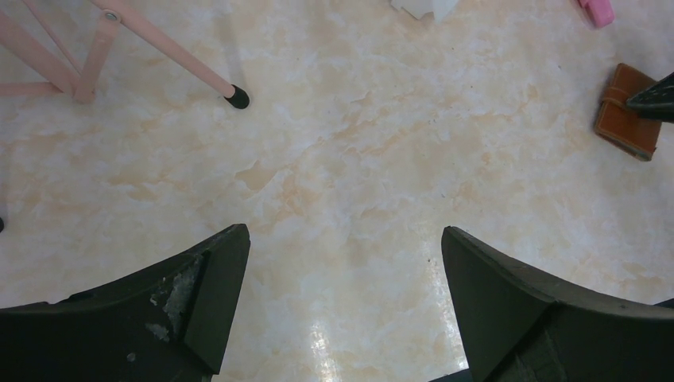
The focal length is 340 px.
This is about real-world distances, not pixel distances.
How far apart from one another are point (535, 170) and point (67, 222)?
500 mm

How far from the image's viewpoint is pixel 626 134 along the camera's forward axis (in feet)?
1.356

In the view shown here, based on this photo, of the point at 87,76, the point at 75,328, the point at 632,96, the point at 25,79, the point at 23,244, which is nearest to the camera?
the point at 75,328

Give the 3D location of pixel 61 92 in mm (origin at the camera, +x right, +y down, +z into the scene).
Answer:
(-281, -98, 339)

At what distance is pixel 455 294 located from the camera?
129 mm

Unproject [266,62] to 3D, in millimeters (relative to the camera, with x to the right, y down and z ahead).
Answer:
(-86, -145, 386)

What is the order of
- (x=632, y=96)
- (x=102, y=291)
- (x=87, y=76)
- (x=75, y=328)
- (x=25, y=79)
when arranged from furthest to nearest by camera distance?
1. (x=632, y=96)
2. (x=25, y=79)
3. (x=87, y=76)
4. (x=102, y=291)
5. (x=75, y=328)

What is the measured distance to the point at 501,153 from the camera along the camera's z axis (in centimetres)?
40.1

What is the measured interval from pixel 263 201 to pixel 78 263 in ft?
0.593

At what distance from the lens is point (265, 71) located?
15.11 inches

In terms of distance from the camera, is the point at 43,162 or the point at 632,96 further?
the point at 632,96

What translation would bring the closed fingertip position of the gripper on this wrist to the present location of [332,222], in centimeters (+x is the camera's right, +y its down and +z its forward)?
(-1.1, 1.3, 21.0)

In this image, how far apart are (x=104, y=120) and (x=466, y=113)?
396mm

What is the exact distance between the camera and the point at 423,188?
380 mm

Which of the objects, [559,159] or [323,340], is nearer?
[323,340]

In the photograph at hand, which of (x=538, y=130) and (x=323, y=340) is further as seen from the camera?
(x=538, y=130)

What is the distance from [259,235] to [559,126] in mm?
379

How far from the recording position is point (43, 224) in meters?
0.323

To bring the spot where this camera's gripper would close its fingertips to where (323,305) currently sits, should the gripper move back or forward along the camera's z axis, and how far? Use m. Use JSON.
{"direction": "forward", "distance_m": 0.192}

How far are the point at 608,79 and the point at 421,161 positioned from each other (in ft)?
0.941

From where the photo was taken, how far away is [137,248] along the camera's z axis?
330 millimetres

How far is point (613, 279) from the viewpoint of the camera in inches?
15.24

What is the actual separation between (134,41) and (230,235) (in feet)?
1.164

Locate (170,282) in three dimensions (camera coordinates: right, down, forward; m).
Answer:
(-0.043, 0.023, 0.084)

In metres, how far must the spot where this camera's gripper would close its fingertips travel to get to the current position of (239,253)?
0.043

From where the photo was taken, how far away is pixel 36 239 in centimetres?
32.0

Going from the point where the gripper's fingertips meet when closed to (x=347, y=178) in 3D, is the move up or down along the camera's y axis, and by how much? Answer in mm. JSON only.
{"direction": "up", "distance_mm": 33}
